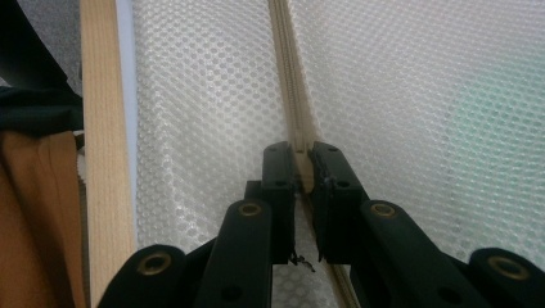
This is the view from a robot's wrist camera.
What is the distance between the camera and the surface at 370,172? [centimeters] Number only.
12
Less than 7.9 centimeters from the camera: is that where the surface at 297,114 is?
no
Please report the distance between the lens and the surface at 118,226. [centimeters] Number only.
13
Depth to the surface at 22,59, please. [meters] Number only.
0.28
